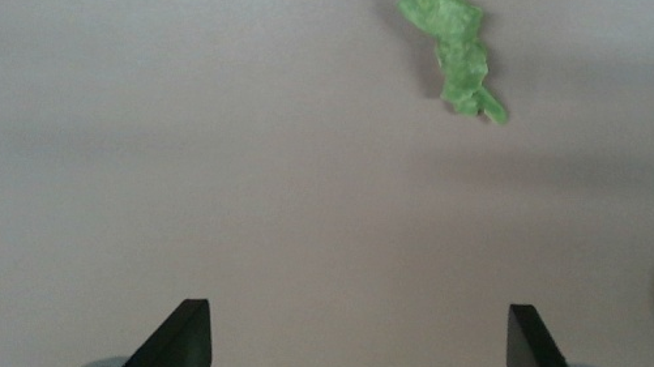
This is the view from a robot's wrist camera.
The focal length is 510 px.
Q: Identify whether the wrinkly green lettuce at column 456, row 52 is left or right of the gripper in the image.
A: right
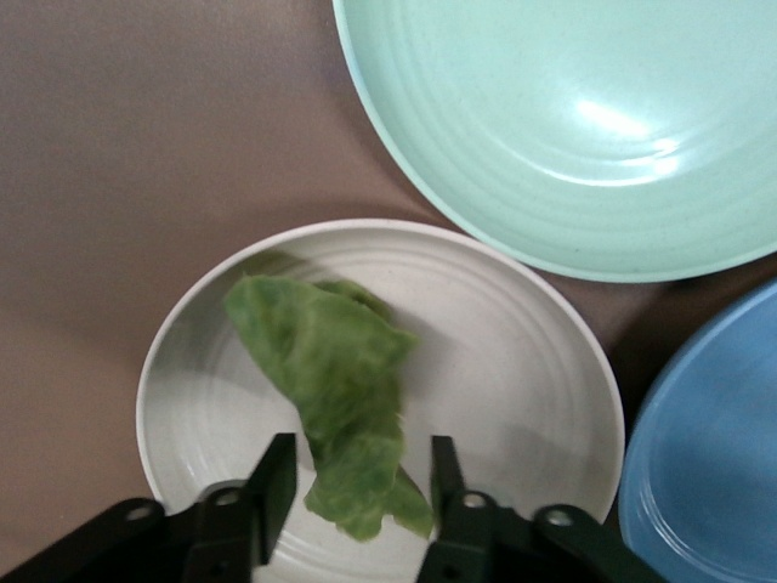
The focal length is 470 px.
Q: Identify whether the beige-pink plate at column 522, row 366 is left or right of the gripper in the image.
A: right
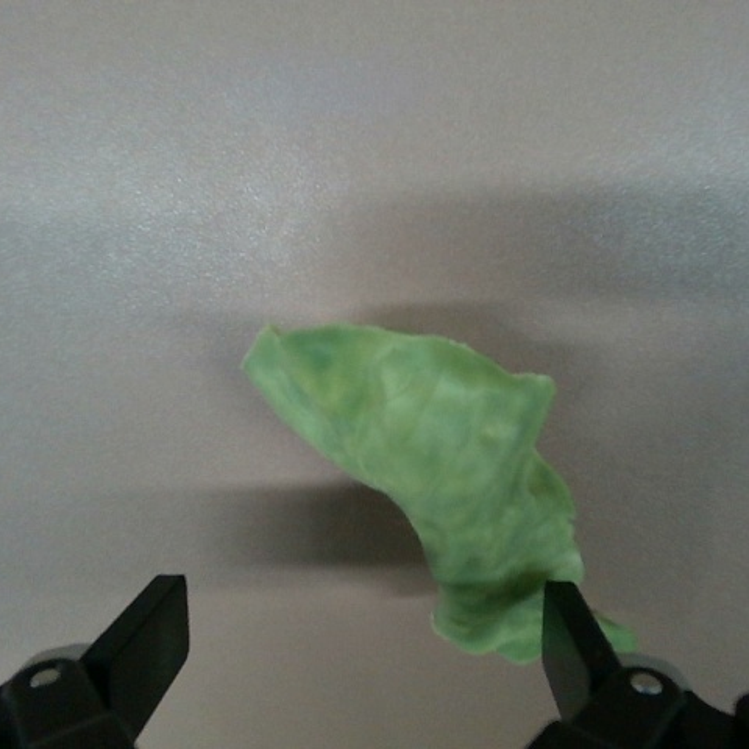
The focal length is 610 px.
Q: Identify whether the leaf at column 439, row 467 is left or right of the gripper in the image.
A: right
